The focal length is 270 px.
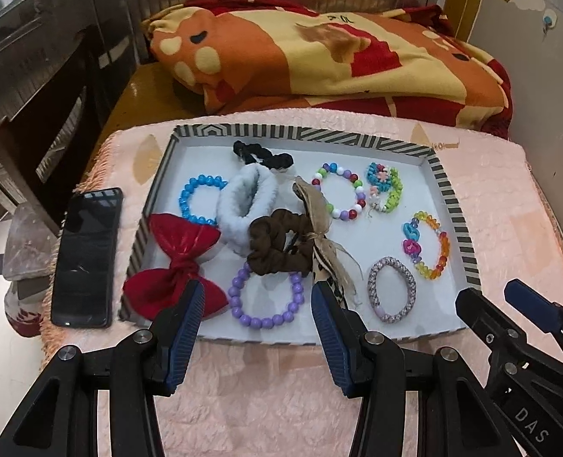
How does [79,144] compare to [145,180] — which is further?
[79,144]

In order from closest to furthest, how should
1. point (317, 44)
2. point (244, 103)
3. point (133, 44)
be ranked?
point (317, 44)
point (244, 103)
point (133, 44)

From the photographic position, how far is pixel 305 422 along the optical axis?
6.86 inches

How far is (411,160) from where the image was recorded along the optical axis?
0.318 metres

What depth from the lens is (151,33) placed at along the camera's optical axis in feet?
1.117

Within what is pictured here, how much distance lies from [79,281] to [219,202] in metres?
0.165

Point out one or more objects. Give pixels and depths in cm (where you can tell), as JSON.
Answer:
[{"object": "brown scrunchie", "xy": [279, 245], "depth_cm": 21.1}, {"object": "red bow", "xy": [178, 270], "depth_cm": 20.9}, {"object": "purple bead bracelet", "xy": [265, 303]}, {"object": "dark phone", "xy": [88, 257], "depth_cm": 21.6}, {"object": "beige ribbon bow", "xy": [320, 236], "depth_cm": 22.5}, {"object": "white fluffy scrunchie", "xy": [245, 206], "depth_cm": 22.4}]

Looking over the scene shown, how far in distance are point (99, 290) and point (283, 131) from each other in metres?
0.259

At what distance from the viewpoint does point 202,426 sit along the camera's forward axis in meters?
0.165

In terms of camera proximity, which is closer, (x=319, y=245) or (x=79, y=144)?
(x=319, y=245)

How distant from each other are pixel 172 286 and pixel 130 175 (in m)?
0.165

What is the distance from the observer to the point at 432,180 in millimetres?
299

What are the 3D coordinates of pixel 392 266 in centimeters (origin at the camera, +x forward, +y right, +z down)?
(24.8, 11.2, 3.7)

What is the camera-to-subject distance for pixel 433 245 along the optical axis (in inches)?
10.47

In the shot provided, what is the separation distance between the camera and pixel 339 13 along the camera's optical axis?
1.226 ft

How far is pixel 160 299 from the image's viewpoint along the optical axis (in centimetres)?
17.7

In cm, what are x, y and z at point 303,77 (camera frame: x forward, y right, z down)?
(29.4, 3.1, -18.9)

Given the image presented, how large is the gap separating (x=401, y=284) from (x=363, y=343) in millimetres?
188
